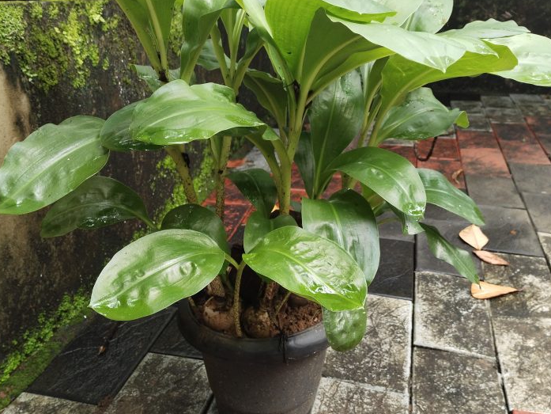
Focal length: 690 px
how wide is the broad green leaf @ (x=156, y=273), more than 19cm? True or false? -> False
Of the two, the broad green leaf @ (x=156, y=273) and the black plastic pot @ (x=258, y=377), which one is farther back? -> The black plastic pot
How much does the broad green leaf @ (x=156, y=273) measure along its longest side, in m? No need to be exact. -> 0.15m
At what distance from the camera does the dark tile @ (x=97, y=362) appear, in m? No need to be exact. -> 1.16m
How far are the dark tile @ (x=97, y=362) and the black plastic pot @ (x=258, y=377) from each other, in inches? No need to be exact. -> 14in
